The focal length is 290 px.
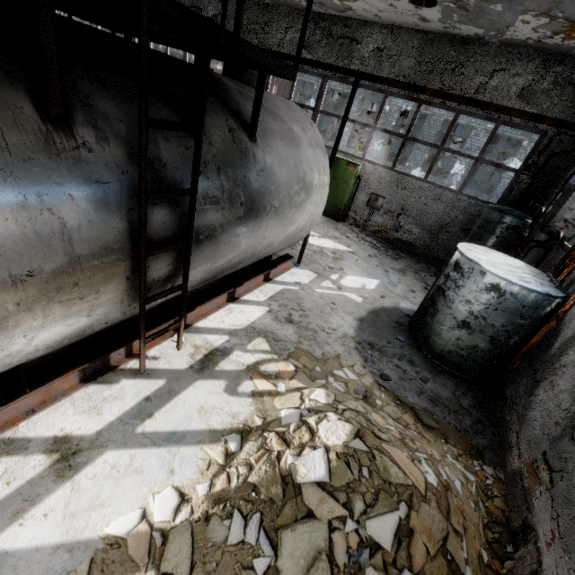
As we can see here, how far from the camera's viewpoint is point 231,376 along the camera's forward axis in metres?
4.36

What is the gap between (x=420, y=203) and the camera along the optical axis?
37.3 ft

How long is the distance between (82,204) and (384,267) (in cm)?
890

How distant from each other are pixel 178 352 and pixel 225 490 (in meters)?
2.15

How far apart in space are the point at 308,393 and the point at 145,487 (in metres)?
2.20

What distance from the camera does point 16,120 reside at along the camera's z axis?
2002 millimetres

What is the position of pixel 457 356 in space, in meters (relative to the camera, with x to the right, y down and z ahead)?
(3.41, 1.37, 5.75)

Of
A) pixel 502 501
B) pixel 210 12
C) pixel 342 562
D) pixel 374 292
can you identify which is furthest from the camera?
pixel 210 12

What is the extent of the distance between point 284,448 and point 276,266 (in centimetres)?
441

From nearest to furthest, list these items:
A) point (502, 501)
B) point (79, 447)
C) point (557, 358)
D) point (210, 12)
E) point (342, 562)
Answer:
point (342, 562), point (79, 447), point (502, 501), point (557, 358), point (210, 12)

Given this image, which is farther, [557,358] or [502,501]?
[557,358]

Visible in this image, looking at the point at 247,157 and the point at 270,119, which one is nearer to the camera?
the point at 247,157

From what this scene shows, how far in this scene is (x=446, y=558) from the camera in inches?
102

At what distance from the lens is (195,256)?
374cm

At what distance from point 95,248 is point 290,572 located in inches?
126

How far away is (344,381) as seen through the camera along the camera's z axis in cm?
487

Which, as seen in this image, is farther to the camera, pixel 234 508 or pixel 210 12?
pixel 210 12

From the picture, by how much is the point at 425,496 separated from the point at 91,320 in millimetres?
3821

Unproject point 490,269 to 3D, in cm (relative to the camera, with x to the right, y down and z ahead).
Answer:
(363, -33, 512)

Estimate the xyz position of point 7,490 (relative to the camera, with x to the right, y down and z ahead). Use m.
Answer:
(-2.58, 1.88, 2.65)

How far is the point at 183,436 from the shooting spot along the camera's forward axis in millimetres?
3463

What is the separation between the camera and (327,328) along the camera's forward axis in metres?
6.03

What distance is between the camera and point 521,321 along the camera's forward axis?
511 cm
